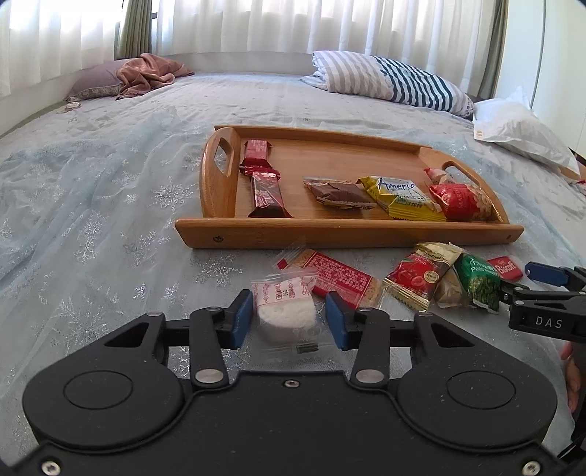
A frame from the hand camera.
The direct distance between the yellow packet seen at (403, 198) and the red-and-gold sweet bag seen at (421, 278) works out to 10 cm.
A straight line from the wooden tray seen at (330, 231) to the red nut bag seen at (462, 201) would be 16 cm long.
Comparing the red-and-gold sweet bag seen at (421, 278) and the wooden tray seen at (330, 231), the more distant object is the wooden tray.
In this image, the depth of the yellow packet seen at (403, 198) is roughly 25 cm.
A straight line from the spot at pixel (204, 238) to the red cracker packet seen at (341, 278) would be 10 cm long.
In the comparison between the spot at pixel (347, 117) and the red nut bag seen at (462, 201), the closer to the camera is the red nut bag seen at (462, 201).
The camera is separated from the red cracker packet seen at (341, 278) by 19 cm.
